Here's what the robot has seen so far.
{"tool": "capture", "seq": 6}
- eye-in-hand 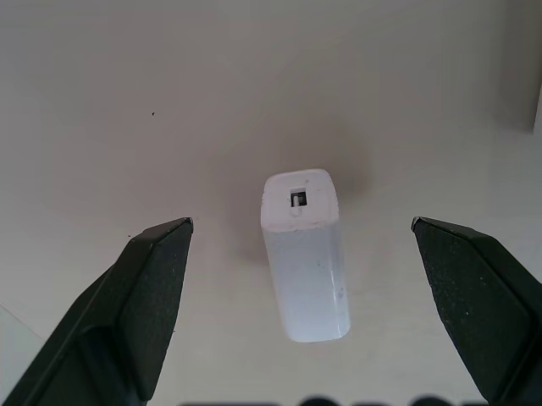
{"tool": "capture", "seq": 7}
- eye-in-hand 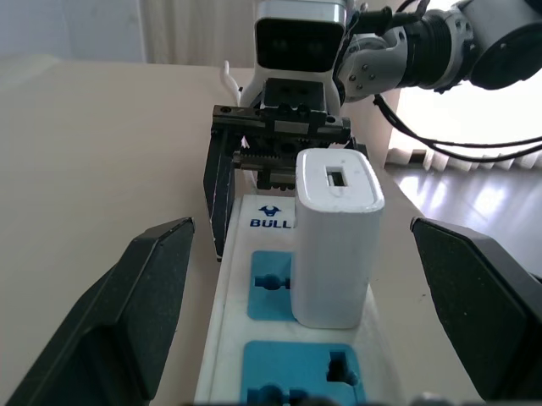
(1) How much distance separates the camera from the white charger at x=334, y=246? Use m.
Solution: Roughly 0.093 metres
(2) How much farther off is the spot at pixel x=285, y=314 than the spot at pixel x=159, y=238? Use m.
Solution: Roughly 0.032 metres
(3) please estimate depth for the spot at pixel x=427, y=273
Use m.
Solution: Roughly 0.098 metres
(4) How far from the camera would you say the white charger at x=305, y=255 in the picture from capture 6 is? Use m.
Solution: Roughly 0.091 metres
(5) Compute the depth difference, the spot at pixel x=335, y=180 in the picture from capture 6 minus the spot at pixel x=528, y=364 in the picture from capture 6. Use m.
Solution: Roughly 0.055 metres
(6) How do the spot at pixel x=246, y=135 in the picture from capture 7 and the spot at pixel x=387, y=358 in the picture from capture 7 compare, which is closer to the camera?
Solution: The spot at pixel x=387, y=358 in the picture from capture 7
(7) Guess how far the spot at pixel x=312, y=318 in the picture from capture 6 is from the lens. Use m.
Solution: Roughly 0.103 metres
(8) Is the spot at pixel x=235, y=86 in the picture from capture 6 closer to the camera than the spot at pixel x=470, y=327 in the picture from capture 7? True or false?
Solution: False
